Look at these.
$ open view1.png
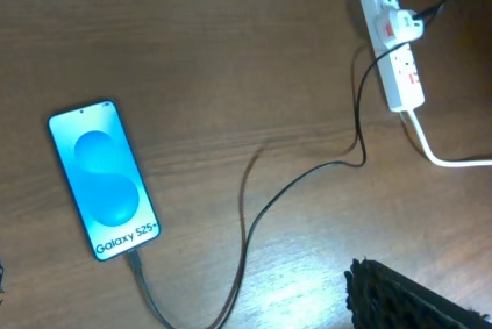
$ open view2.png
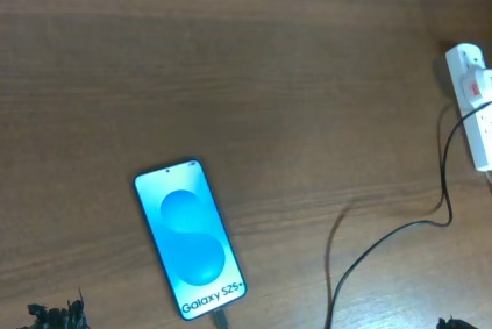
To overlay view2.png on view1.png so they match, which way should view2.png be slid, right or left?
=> left
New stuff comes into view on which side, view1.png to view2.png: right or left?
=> left
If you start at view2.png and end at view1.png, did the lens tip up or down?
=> down
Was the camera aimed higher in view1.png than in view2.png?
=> no
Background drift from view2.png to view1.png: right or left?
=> left
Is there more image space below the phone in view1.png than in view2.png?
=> yes
